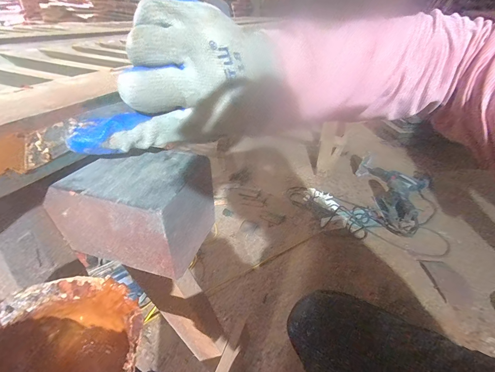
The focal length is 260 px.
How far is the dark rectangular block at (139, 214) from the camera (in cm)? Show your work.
Opposite edges: (44, 207), (214, 207)
Actual span ≈ 12.8 cm
Span in the image = 214 − 44 = 170 px
Depth = focal length × actual span ÷ span in the image = 260 × 12.8 ÷ 170 = 19.6 cm
